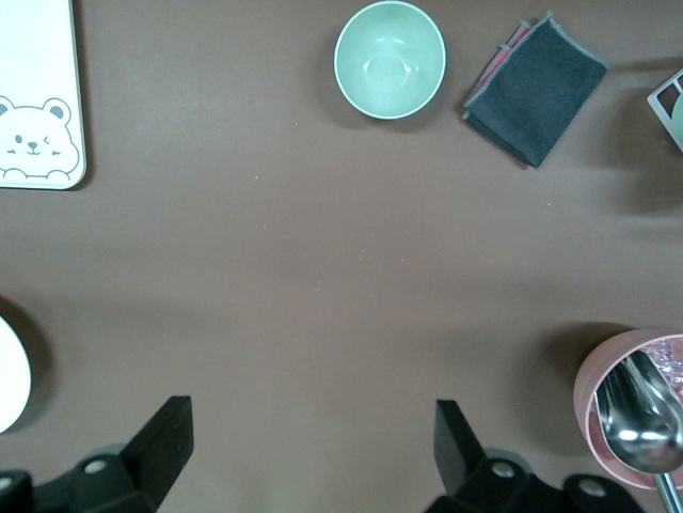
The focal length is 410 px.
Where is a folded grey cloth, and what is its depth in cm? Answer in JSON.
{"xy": [533, 89], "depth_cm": 48.3}
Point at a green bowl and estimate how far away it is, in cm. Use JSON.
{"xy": [388, 60], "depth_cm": 48.7}
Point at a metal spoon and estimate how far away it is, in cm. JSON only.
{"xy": [638, 422], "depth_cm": 50.1}
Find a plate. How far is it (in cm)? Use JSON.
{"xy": [9, 374], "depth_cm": 56.3}
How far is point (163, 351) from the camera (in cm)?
57.5
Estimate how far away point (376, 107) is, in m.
0.491
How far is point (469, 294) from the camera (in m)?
0.546
